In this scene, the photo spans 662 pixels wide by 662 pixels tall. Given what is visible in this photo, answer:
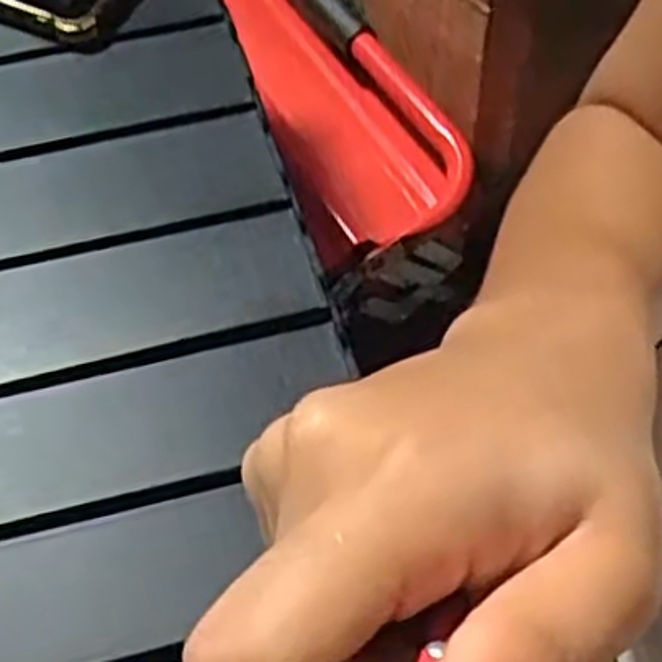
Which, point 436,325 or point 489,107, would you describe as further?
point 436,325

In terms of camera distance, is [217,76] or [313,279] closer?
[313,279]

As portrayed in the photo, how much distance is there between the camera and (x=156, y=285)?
0.408 m

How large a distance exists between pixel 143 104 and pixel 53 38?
0.059 m

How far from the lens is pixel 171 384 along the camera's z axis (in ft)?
1.250

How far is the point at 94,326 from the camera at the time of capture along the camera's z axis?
1.293ft

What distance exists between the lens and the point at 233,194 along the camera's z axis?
0.431 metres

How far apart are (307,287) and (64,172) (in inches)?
4.68

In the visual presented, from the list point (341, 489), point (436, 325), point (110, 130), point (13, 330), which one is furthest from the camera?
point (436, 325)

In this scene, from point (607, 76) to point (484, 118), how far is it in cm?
33.2

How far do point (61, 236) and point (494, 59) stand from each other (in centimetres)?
35.3

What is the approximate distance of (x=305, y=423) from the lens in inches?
6.78

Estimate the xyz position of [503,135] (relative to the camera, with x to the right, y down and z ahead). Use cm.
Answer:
(11.7, -13.3, 70.8)

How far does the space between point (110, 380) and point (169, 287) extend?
5.0 cm

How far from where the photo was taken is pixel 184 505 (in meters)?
0.356

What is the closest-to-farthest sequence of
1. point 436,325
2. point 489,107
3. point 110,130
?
point 110,130 < point 489,107 < point 436,325

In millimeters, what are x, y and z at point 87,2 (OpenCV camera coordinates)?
(-118, -158, 485)

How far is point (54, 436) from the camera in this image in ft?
1.199

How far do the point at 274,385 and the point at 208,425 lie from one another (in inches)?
1.16

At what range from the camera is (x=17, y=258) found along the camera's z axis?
1.341ft

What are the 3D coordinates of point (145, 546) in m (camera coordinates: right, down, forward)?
(-0.067, 0.078, 0.349)

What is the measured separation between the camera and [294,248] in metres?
0.418

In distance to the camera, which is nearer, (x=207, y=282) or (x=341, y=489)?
(x=341, y=489)
